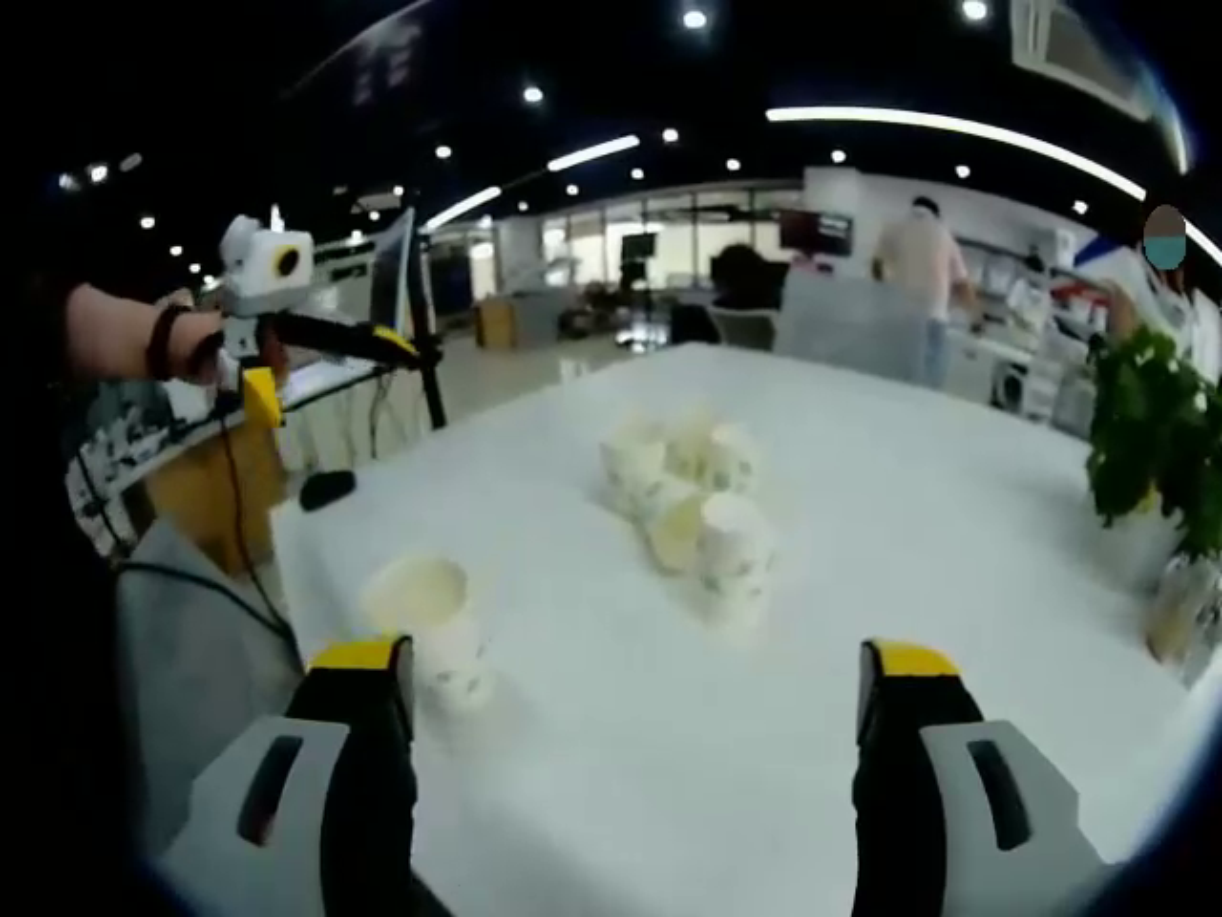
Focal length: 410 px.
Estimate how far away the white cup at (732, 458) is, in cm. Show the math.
Physical size ≈ 5.4 cm
Edges: (706, 455), (761, 462)
Size in the image = √((761 − 706)² + (462 − 455)²) = 55 px
Depth = focal length × physical size / size in the image = 410 × 5.4 / 55 = 40.3 cm
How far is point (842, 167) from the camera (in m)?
3.401
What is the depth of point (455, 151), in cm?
337.8
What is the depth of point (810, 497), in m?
0.433
